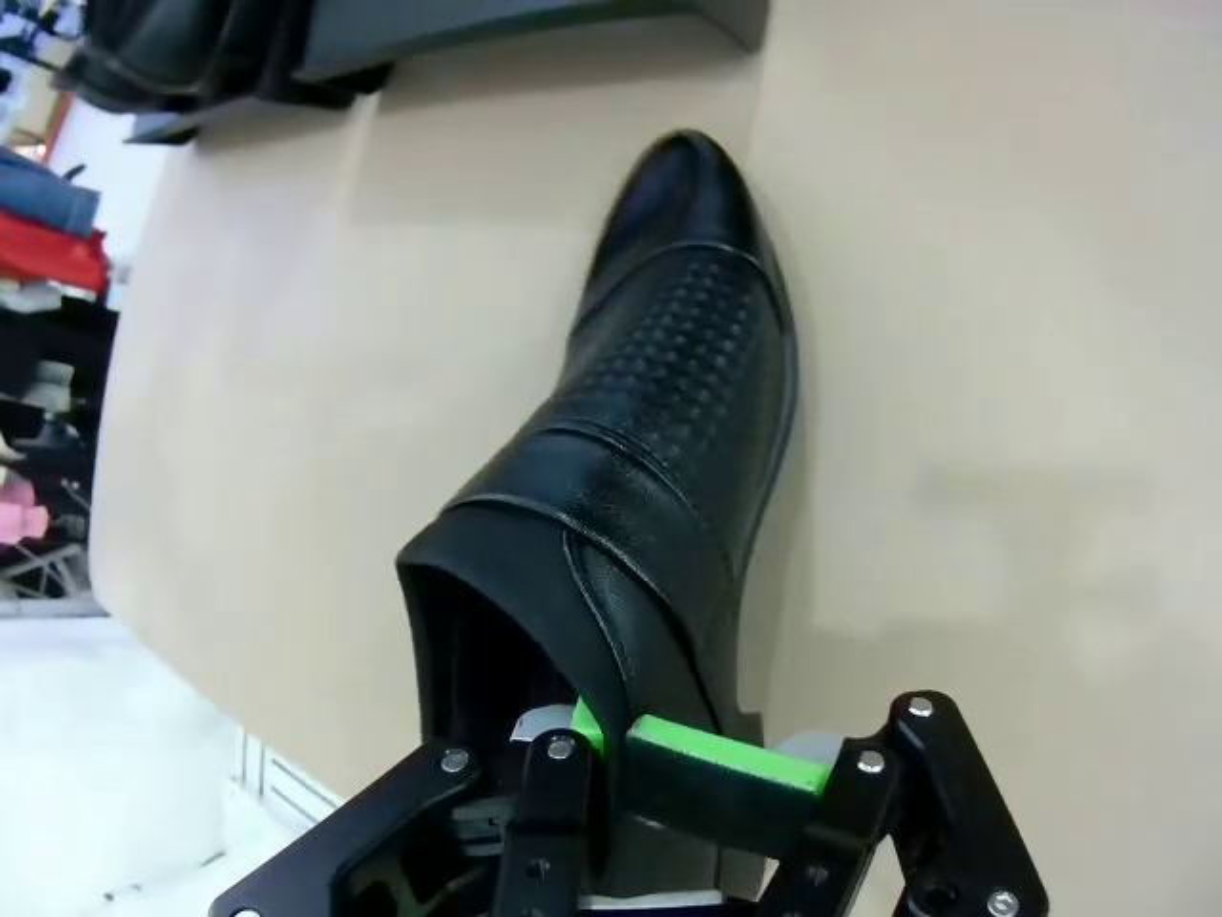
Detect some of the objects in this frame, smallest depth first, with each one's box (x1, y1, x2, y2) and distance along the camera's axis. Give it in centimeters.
- red cloth: [0, 212, 107, 292]; 91.2 cm
- pink cloth: [0, 472, 50, 544]; 101.2 cm

